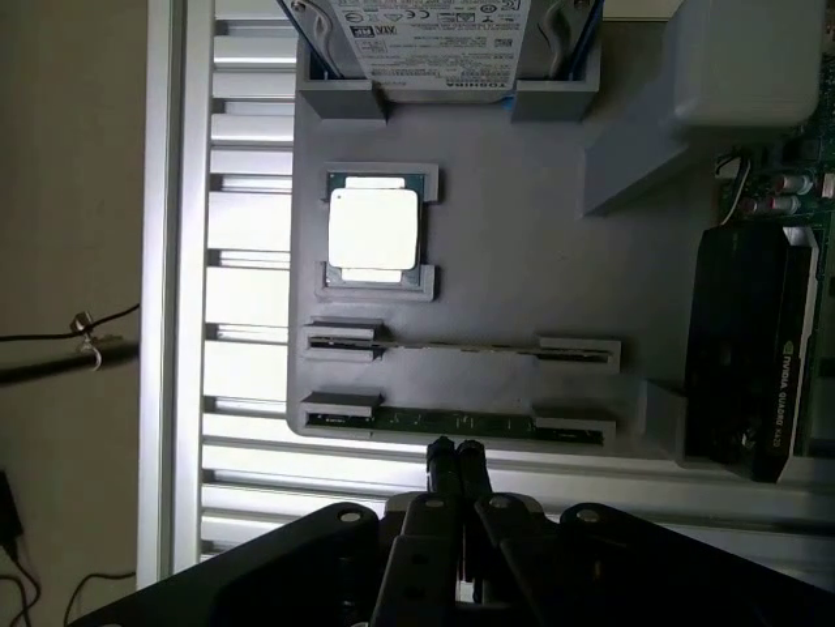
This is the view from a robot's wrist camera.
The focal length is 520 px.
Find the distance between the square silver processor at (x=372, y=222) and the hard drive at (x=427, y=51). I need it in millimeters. About 79 millimeters.
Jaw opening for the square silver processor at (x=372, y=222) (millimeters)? Something like 41 millimeters.
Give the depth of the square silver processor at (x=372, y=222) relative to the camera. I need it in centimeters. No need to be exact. The camera is 24 centimeters from the square silver processor at (x=372, y=222).
